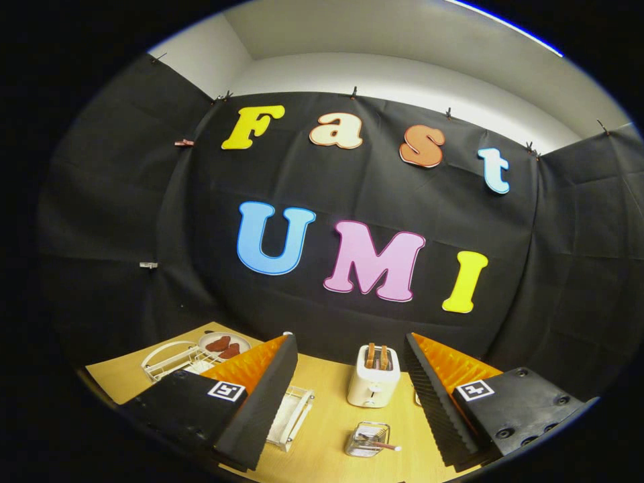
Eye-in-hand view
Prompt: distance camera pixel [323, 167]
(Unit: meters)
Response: That's 0.837 meters.

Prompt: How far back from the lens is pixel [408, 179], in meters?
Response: Somewhere near 0.788 meters.

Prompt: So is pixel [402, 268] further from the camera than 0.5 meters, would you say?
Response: yes

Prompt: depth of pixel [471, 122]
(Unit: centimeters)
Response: 76.2 centimeters.

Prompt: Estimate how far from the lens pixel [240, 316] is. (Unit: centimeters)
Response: Maybe 86.7 centimeters.

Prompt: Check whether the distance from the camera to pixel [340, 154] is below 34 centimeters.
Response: no

